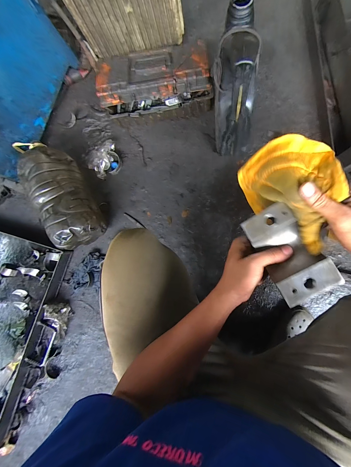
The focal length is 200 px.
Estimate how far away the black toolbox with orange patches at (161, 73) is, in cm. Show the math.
Endpoints: (95, 93), (209, 68)
Physical span ≈ 41.3 cm
Span in the image = √((209 - 95)² + (93 - 68)²) = 117 px
Distance = focal length × physical span / span in the image = 200 × 41.3 / 117 = 70.6 cm
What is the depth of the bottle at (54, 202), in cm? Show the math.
Endpoints: (33, 142), (86, 245)
Physical span ≈ 37.5 cm
Span in the image = √((86 - 33)² + (245 - 142)²) = 116 px
Distance = focal length × physical span / span in the image = 200 × 37.5 / 116 = 64.7 cm
